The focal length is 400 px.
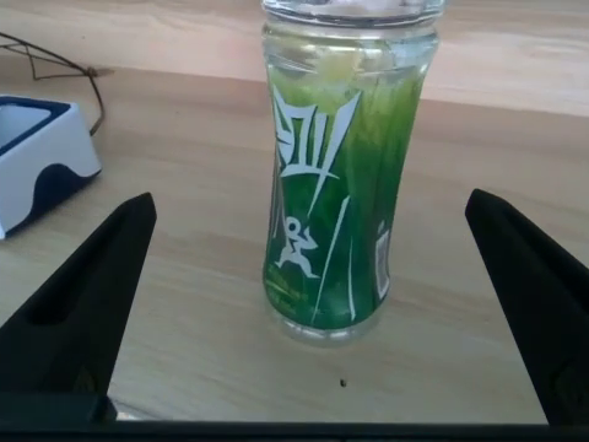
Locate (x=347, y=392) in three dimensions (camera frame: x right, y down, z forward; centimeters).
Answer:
(2.6, 8.5, 20.0)

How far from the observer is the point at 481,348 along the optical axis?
0.728 ft

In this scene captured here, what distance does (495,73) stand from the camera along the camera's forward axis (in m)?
0.485

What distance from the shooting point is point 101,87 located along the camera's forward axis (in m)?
0.568

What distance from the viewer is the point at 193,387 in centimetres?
20.1

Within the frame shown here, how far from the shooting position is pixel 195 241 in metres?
0.290

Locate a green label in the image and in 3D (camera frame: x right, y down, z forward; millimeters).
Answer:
(331, 184), at (13, -14, 149)

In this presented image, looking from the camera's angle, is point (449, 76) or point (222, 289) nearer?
point (222, 289)

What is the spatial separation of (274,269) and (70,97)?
49.6 cm

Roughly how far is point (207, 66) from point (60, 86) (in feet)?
0.710

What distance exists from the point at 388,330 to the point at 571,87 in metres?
0.422

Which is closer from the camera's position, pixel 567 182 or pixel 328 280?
pixel 328 280

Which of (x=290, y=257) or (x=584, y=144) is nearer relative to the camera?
(x=290, y=257)

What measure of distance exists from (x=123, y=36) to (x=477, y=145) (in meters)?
0.552

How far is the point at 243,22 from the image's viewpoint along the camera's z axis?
0.550m

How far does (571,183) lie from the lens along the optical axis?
0.363 meters

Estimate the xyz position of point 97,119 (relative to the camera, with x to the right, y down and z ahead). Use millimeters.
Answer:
(-239, -123, 474)

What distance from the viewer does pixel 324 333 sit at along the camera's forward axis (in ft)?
0.671
